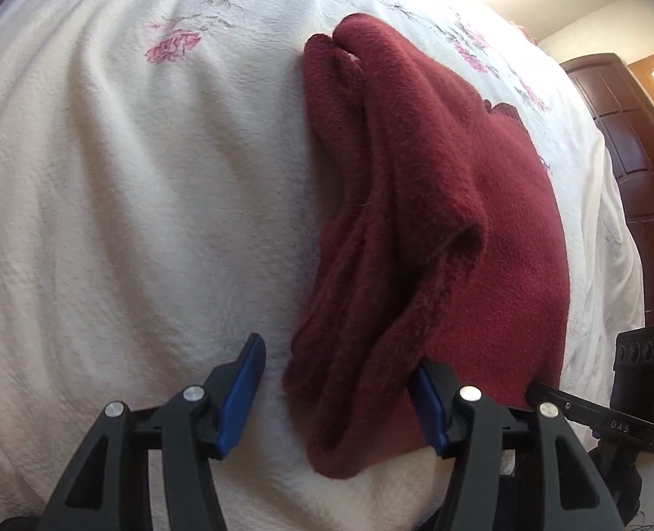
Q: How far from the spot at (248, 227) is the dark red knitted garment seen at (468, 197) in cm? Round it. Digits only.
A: 10
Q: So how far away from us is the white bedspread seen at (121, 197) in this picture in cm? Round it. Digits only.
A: 11
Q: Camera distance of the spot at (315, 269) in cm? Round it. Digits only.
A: 14
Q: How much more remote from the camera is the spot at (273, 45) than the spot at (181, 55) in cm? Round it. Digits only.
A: 3
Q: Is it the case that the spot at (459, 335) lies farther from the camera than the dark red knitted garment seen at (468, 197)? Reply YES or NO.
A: YES
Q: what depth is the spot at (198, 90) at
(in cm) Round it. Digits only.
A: 13
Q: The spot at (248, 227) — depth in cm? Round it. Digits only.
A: 13
